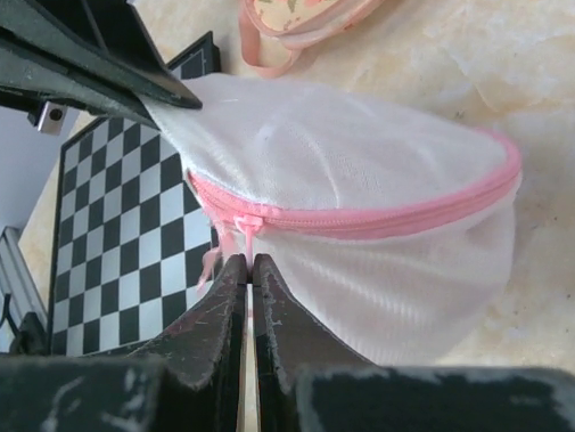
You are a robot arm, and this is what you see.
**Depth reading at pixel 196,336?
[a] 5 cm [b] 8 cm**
[b]

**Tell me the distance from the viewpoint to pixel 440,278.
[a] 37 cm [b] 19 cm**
[b]

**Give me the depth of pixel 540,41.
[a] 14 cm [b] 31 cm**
[b]

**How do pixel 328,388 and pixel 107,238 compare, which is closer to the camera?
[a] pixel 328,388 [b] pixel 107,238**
[a]

